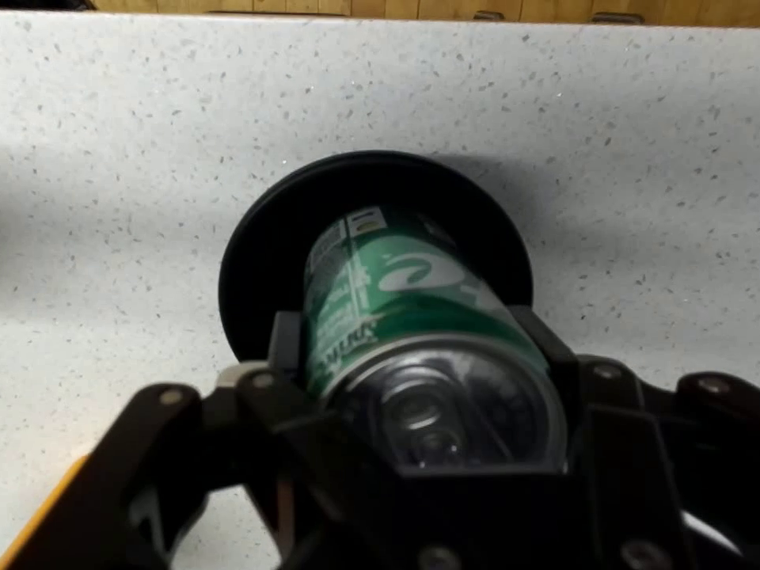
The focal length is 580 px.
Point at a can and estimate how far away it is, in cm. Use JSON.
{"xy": [426, 362], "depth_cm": 12.7}
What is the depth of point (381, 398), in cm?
13.0
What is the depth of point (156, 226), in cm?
28.7
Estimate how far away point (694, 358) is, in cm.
29.2
